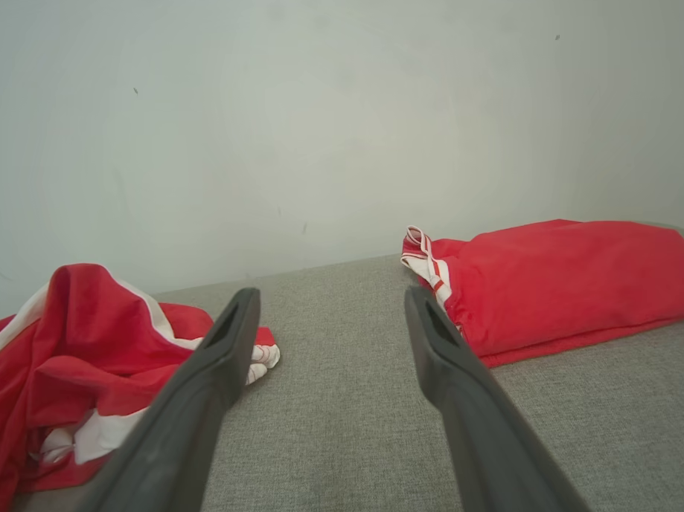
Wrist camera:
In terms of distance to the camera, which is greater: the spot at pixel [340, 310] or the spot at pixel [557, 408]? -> The spot at pixel [340, 310].
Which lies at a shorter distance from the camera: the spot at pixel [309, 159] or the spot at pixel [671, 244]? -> The spot at pixel [671, 244].
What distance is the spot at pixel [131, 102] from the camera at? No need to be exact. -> 0.50m.
